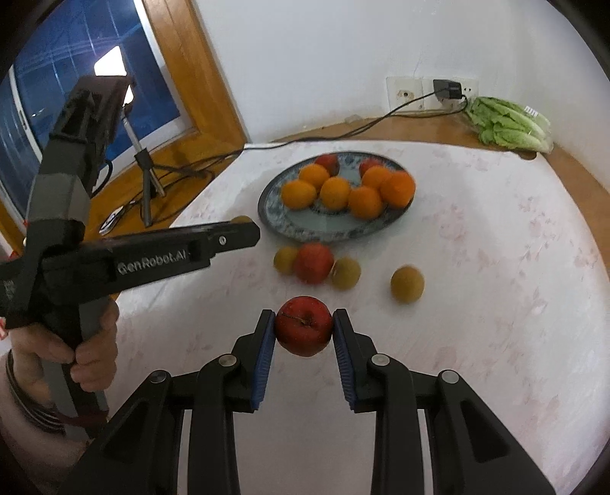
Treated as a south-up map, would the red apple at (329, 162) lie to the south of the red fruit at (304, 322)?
yes
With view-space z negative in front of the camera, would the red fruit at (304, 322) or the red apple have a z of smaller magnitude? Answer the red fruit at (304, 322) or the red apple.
the red fruit
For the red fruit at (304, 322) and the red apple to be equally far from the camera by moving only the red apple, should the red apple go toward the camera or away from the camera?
toward the camera
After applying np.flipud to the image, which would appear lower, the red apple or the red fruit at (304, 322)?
the red apple
